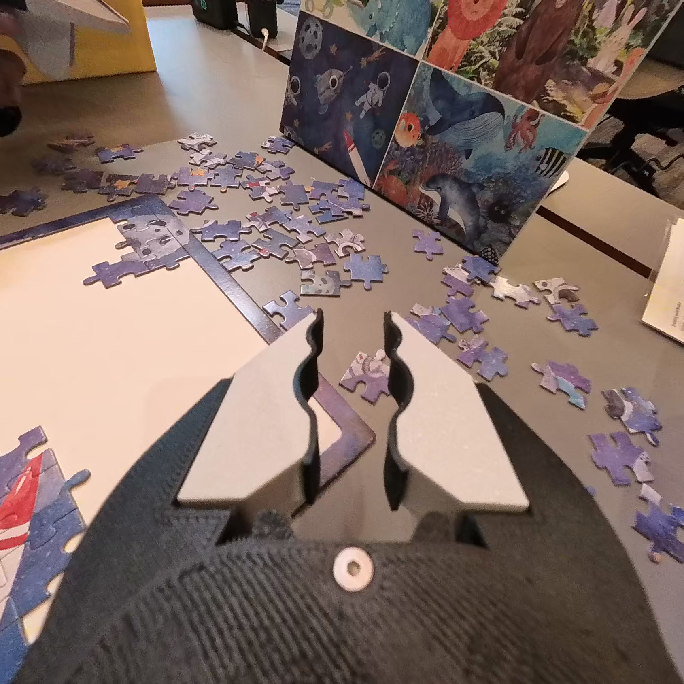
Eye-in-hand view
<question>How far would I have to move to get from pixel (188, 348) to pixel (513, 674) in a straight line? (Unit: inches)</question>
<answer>8.7 in or so.</answer>
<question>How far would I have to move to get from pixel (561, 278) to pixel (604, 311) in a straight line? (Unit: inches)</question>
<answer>1.8 in or so.</answer>
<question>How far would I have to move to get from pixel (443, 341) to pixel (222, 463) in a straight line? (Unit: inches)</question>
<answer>7.9 in or so.</answer>
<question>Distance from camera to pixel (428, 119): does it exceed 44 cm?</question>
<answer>no</answer>
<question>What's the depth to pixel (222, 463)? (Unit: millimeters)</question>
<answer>It's 71 mm away.</answer>
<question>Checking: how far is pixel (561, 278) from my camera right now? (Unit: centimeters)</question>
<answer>Its depth is about 29.0 cm.</answer>
